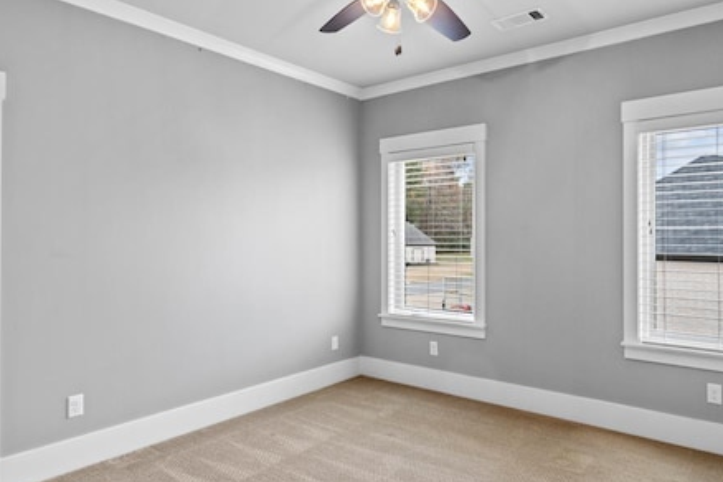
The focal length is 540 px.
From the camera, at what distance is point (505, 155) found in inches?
163

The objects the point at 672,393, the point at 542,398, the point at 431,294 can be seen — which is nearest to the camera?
the point at 672,393

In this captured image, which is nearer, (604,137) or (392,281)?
(604,137)

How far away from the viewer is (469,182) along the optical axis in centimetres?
443

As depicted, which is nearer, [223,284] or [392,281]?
[223,284]

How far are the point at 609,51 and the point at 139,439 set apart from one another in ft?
13.2

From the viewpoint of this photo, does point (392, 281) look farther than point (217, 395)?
Yes

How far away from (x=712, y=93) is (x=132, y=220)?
3.69 metres

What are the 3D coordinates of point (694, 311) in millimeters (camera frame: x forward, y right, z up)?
(3288, 2128, -448)

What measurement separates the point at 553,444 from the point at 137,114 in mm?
3388

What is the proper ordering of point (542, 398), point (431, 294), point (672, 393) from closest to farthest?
point (672, 393) < point (542, 398) < point (431, 294)

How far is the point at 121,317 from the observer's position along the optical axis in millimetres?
3455

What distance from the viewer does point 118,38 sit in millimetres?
3402

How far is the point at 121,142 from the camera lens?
136 inches

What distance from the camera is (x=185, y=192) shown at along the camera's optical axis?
3.77 meters

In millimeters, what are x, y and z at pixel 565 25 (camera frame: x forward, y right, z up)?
(3486, 1370, 1443)

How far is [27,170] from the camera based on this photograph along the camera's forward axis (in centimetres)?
305

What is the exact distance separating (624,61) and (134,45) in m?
3.21

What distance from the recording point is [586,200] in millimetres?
3699

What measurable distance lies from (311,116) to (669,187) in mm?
2851

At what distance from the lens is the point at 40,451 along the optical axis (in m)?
3.09

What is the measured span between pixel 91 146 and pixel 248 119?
3.89 feet

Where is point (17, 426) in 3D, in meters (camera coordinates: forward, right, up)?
(3.02, -1.82, -0.99)
